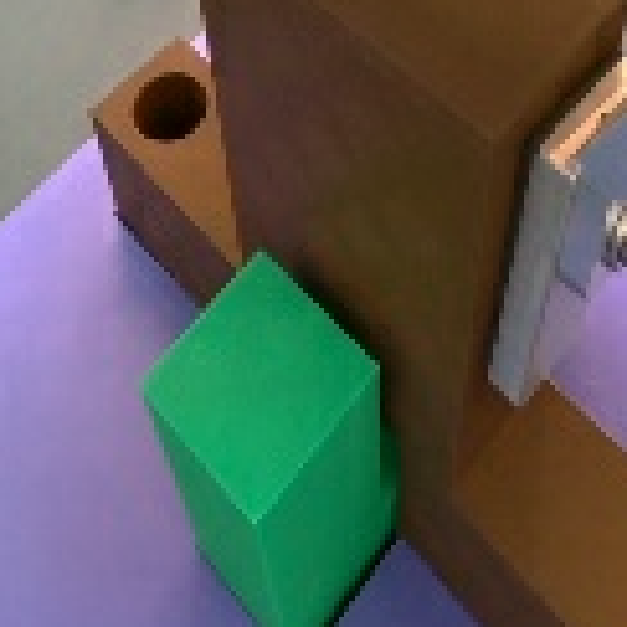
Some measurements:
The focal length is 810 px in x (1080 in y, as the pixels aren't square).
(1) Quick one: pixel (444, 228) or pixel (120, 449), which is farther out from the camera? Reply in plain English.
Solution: Ranking pixel (120, 449) and pixel (444, 228) by depth, the farther comes out as pixel (120, 449).
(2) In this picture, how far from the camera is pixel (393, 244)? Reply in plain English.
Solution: Pixel (393, 244) appears at a camera distance of 13.6 cm.
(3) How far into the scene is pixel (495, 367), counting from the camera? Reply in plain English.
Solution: Pixel (495, 367) lies at roughly 14.3 cm from the camera.
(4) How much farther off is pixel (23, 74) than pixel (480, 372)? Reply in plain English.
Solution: Relative to pixel (480, 372), pixel (23, 74) is further back by 19.8 cm.
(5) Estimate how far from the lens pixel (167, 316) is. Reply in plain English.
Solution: Pixel (167, 316) appears at a camera distance of 21.5 cm.
